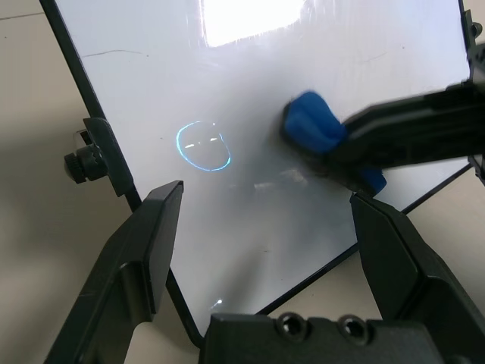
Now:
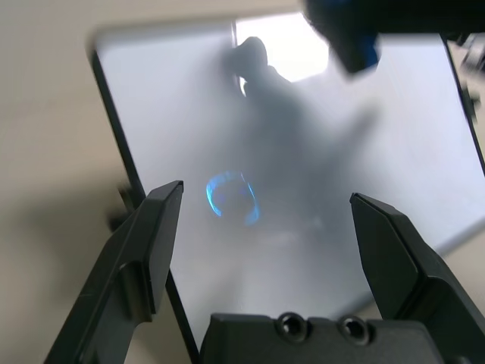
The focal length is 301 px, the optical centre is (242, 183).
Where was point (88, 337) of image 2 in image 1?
on the gripper
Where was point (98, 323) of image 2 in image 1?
on the gripper
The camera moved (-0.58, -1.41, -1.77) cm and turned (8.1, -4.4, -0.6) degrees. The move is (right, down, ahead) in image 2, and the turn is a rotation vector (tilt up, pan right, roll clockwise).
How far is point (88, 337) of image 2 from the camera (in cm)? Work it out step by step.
Match in image 1: it moves with the camera, so can't triangulate
Estimated depth ≈ 6.1 cm
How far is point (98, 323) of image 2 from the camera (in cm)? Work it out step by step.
Match in image 1: it moves with the camera, so can't triangulate
Estimated depth ≈ 6.5 cm
